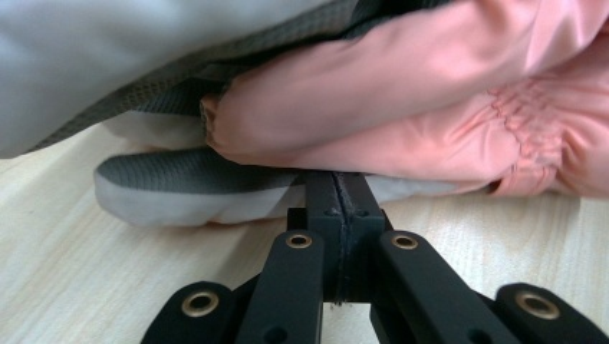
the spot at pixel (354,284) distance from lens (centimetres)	8
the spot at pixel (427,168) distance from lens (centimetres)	9
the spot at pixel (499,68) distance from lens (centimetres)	9
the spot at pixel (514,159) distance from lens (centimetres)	12
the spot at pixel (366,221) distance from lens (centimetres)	7
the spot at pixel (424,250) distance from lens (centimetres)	7
